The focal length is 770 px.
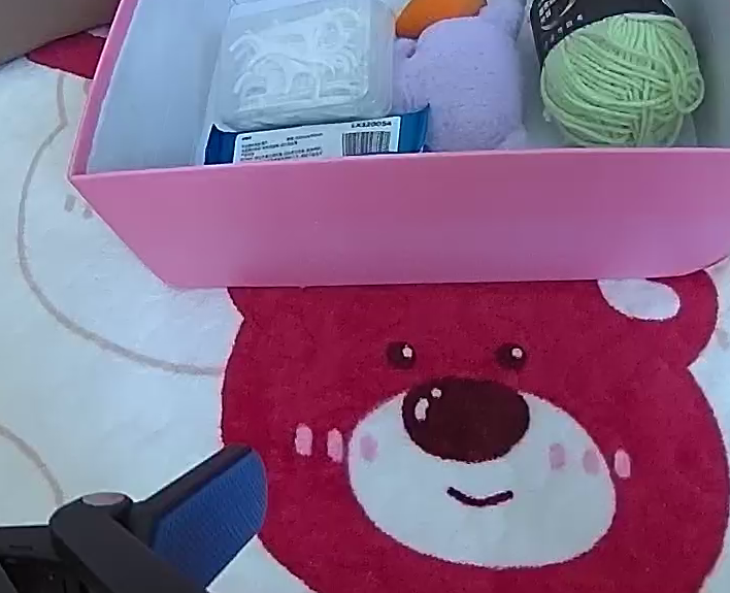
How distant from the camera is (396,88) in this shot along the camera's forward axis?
1.235 feet

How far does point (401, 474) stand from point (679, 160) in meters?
0.174

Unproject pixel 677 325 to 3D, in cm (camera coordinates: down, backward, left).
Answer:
(1.4, -33.5, -14.4)

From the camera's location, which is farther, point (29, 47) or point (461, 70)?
point (29, 47)

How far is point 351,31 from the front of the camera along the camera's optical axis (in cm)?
36.2

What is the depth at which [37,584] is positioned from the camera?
94 millimetres

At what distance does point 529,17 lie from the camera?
41.5cm

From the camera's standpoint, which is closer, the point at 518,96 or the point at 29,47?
the point at 518,96

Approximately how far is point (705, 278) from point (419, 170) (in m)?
0.162

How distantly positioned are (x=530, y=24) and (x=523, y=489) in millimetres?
233

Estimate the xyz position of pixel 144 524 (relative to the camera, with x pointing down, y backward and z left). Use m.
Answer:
(0.033, -0.107, 0.033)

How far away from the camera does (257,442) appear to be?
0.343 m

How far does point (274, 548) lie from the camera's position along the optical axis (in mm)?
320

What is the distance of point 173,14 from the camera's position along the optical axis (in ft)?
1.269

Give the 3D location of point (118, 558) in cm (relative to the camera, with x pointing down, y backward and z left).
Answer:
(3.1, -8.5, 3.0)

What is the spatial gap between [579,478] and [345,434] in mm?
104

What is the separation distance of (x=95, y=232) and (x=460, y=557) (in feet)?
0.850

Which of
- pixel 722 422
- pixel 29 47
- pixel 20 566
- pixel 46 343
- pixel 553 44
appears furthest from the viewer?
pixel 29 47

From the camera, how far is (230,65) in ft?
1.283

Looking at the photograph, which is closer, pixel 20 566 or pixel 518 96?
pixel 20 566

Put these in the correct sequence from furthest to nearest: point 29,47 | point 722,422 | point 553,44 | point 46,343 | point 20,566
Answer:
point 29,47
point 46,343
point 553,44
point 722,422
point 20,566

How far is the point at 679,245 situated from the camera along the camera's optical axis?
1.029ft

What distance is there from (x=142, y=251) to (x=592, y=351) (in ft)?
0.697
